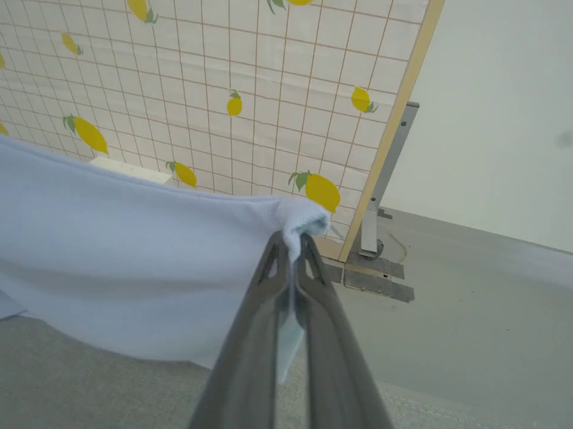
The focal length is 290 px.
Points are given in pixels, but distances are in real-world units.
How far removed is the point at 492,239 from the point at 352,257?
1.284ft

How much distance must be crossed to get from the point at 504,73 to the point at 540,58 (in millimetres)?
60

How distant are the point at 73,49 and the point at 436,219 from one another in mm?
942

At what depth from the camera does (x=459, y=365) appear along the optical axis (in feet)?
1.906

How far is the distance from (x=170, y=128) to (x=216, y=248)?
1.884 ft

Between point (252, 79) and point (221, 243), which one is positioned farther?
point (252, 79)

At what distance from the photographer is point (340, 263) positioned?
75.3cm

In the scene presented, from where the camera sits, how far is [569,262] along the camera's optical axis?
78.0cm

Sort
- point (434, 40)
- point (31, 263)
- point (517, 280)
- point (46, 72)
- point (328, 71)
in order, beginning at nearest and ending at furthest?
point (31, 263) → point (328, 71) → point (434, 40) → point (46, 72) → point (517, 280)

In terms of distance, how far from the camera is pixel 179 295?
0.523ft

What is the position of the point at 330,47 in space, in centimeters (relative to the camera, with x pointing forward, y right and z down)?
(45.8, 7.0, -26.0)

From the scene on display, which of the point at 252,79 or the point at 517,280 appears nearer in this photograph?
the point at 252,79

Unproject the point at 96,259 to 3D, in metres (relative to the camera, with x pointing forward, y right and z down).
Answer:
(0.159, -0.104, 0.025)

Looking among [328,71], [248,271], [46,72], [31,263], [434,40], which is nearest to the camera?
[248,271]

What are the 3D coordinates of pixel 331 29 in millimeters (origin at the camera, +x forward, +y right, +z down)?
(443, 69, -279)

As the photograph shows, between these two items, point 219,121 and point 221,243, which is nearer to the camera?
point 221,243

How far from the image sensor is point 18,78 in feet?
2.155

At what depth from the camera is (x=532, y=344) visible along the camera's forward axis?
0.637 meters

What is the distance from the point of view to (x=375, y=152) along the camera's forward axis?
1.794ft

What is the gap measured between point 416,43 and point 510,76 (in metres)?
0.276

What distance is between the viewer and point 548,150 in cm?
62.5

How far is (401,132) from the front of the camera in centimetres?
65.8

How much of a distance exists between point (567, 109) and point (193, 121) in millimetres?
743
